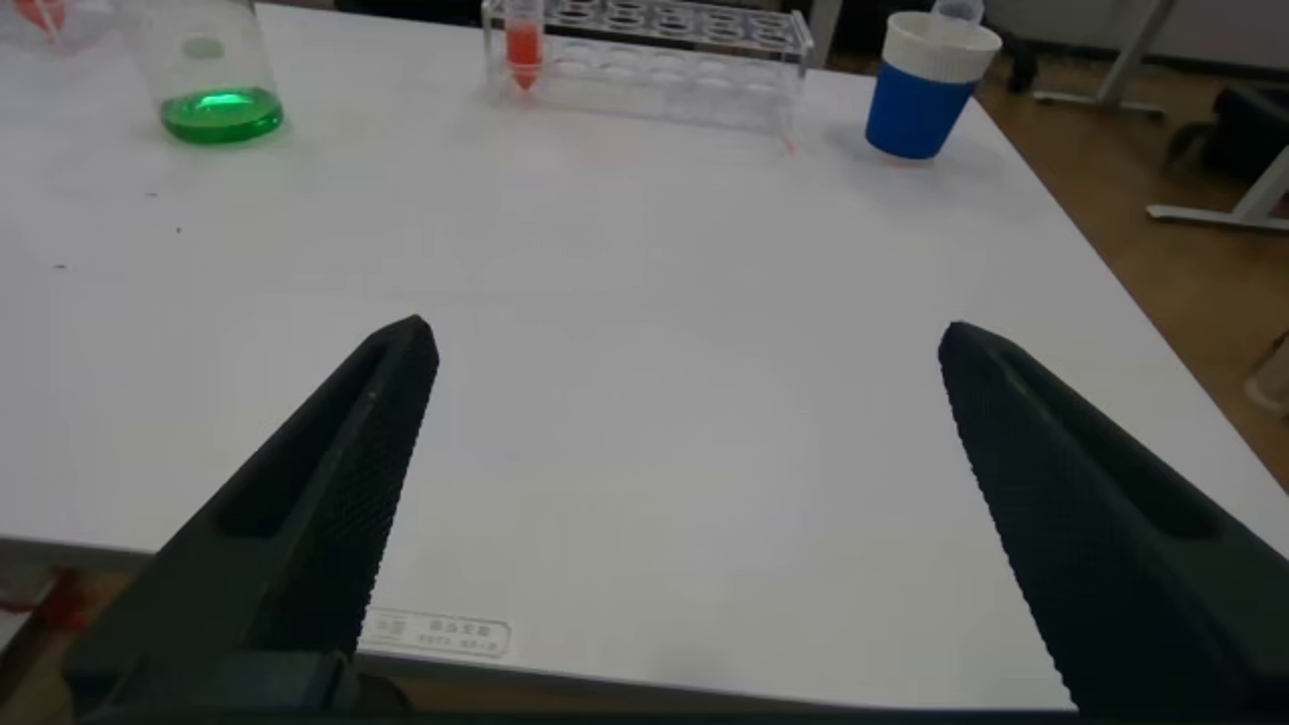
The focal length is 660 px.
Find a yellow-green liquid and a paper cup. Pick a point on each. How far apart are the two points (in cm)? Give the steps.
Yellow-green liquid: pixel (222, 113), depth ≈ 41.2 cm
Paper cup: pixel (933, 71), depth ≈ 44.2 cm
Difference in the image plane ≈ 46.7 cm
Depth difference = 44.2 − 41.2 = 3.0 cm
Total distance = √(difference in the image plane² + depth difference²) = √(46.7² + 3.0²) = 46.8 cm
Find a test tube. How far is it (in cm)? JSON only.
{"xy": [526, 49], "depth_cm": 48.5}
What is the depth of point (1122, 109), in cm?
263.8
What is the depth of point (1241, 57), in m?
3.09
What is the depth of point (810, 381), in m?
0.32
